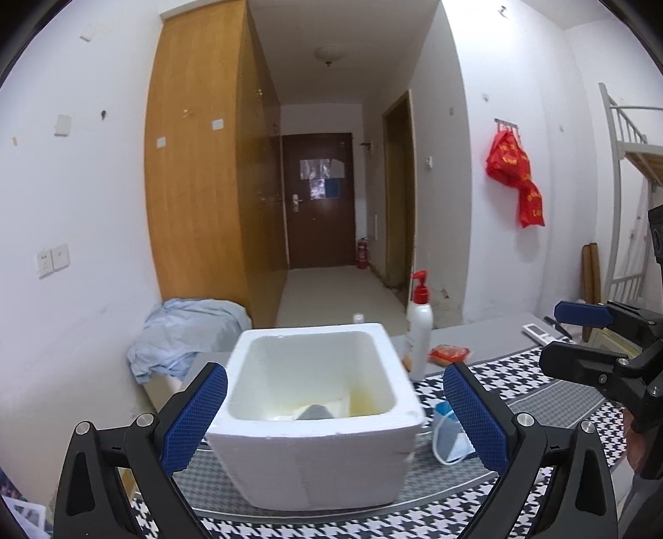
closer: the spot at (x=342, y=161) or the houndstooth cloth @ (x=545, y=399):
The houndstooth cloth @ (x=545, y=399)
range to the white foam box @ (x=316, y=412):
25.3 centimetres
lens-to-spot at (x=453, y=86) distance:
118.8 centimetres
extra camera distance the spot at (x=361, y=340) compared to the spot at (x=177, y=414):
24.3 centimetres
camera range to the spot at (x=246, y=478):
17.3 centimetres
camera depth of the spot at (x=328, y=255):
396.4 centimetres
